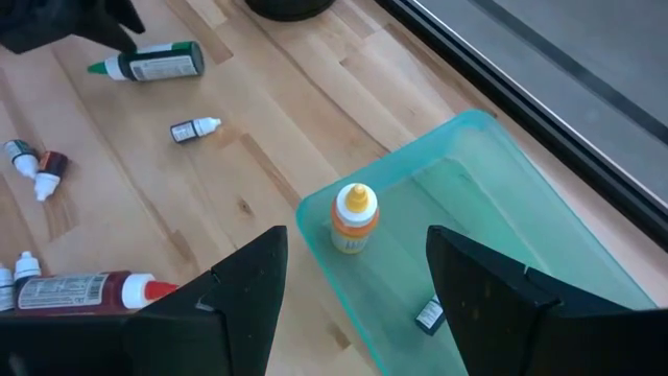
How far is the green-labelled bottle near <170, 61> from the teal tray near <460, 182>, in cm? approximately 32.6 cm
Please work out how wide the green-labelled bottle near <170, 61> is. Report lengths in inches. approximately 1.3 in
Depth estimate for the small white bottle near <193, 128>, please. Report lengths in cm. approximately 34.3 cm
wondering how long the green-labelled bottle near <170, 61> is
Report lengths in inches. approximately 5.3 in
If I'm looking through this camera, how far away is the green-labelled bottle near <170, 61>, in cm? approximately 35.7 cm
